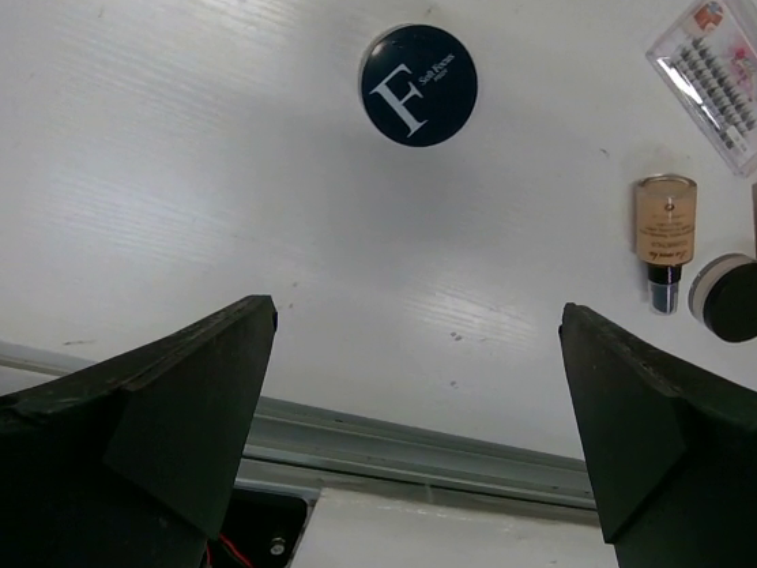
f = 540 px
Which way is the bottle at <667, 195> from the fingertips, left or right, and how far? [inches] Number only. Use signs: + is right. +5.9
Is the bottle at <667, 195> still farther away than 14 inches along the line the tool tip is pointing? No.
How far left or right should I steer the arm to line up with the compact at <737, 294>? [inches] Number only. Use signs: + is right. +8.7
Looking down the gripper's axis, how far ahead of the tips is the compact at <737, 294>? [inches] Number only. 5.4
